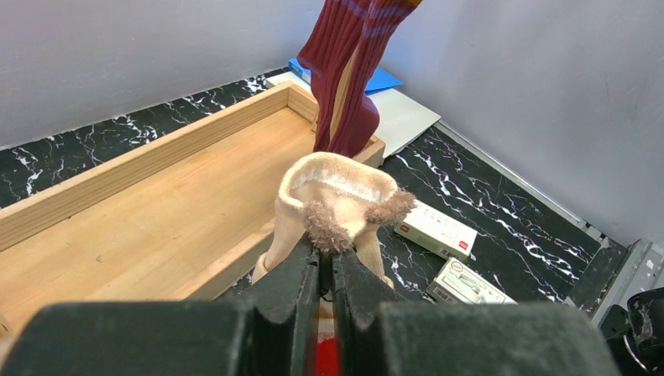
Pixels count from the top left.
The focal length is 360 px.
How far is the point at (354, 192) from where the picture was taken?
That's 6.2 in.
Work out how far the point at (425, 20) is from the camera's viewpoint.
Roughly 30.2 in.
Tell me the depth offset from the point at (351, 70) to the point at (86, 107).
Around 8.1 in deeper.
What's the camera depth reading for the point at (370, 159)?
Roughly 23.9 in.
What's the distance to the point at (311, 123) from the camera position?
Somewhere near 27.6 in.
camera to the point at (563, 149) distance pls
Its depth is about 26.0 in.
